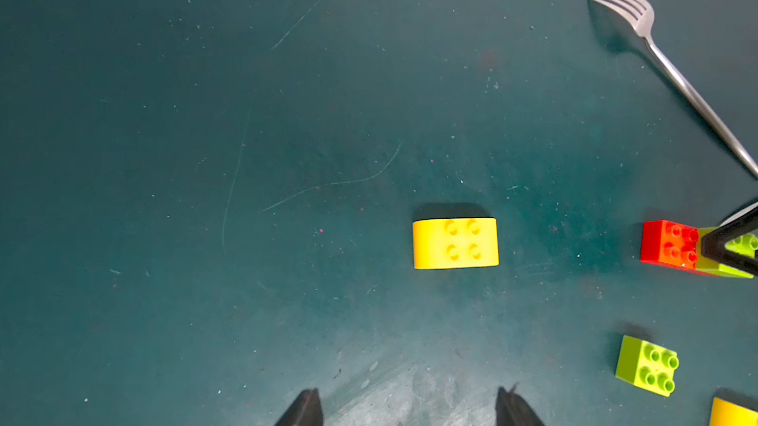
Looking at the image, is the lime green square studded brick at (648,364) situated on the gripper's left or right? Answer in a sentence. Relative to my fingers, the lime green square studded brick at (648,364) is on my right.
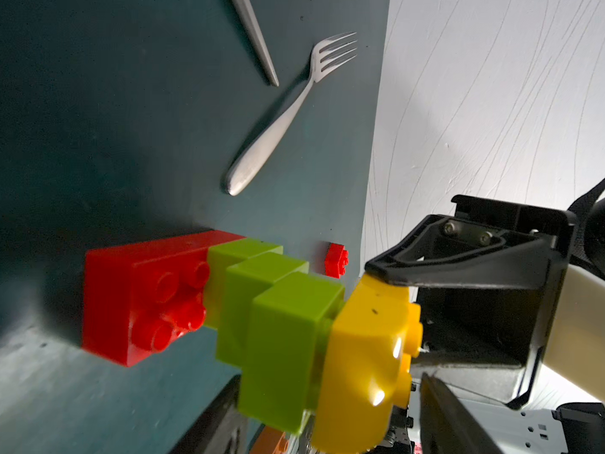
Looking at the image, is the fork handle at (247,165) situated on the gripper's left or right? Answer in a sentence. Relative to my fingers, the fork handle at (247,165) is on my left.
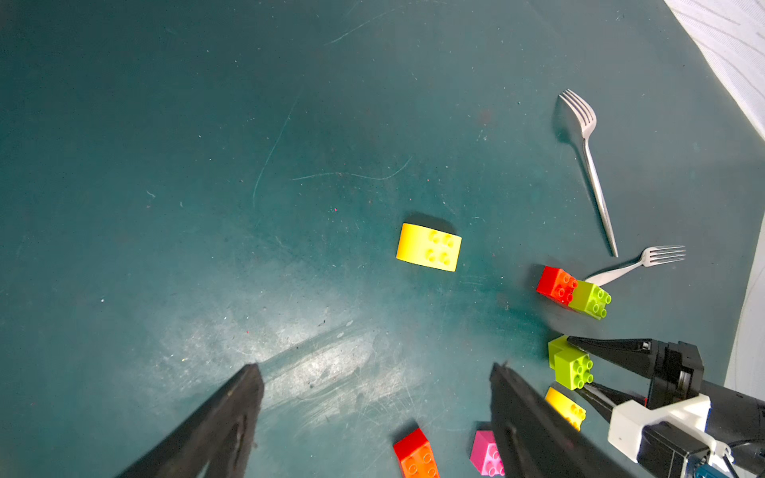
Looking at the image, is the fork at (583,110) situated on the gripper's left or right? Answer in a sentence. Relative to my fingers, the fork at (583,110) is on my right.
